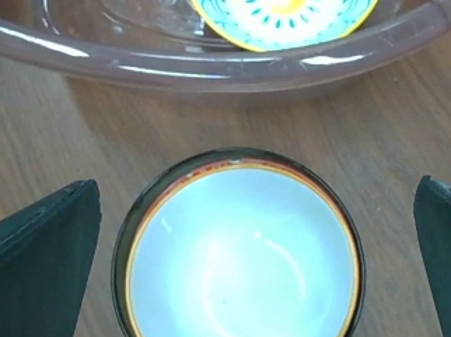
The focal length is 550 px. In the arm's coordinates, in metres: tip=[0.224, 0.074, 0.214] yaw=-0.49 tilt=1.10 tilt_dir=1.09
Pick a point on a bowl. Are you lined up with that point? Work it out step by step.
Bowl: pixel (238, 263)
Going straight down, the gripper lands at: (262, 221)
Error right in the image ≈ -0.012 m
Error up in the image ≈ -0.021 m
Image right, in the arm's axes = (cos(yaw), sin(yaw)) = (cos(-0.49), sin(-0.49)) = (0.882, -0.471)
Image up, in the arm's axes = (-sin(yaw), cos(yaw)) = (0.471, 0.882)
Move = error right × image right + error up × image up = -0.012 × (0.882, -0.471) + (-0.021) × (0.471, 0.882) = (-0.020, -0.013) m
New position = tip + move = (0.224, 0.074) + (-0.020, -0.013) = (0.204, 0.061) m
Length of the move = √((-0.020)² + (-0.013)²) = 0.024 m
Lined up (within 0.02 m)? 0.024 ≥ 0.02, so no
